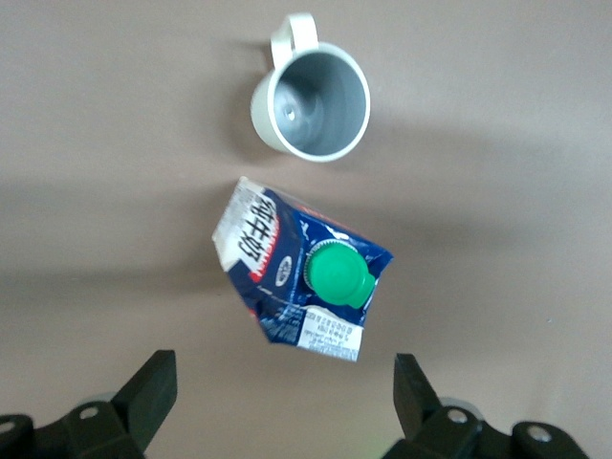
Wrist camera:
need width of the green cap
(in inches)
1.4 in
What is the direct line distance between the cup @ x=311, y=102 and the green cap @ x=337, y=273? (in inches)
9.3 in
